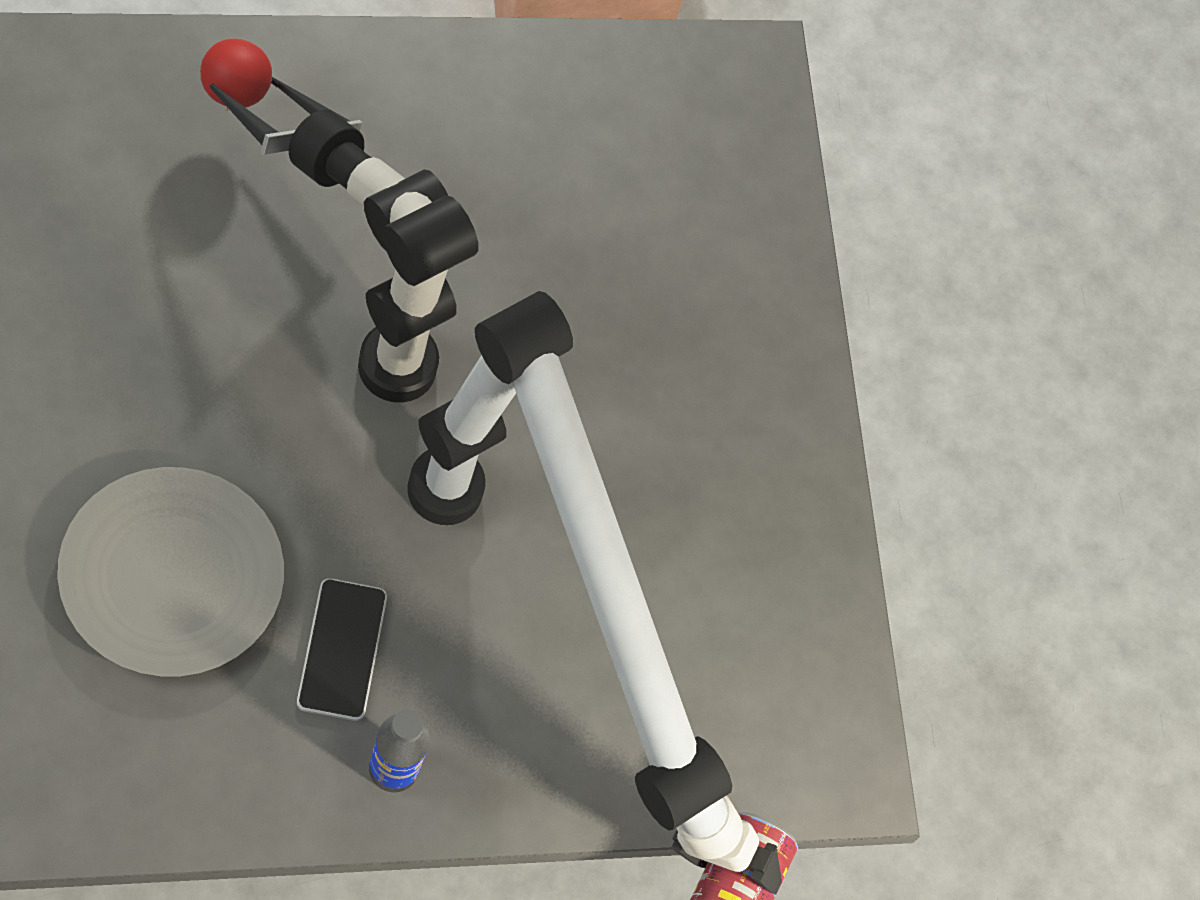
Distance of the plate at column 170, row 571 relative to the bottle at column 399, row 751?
~0.34 m

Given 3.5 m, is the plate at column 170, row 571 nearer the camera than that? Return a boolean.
true

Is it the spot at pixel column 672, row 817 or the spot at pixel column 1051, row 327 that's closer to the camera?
the spot at pixel column 672, row 817

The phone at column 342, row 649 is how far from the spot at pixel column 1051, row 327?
~1.66 m

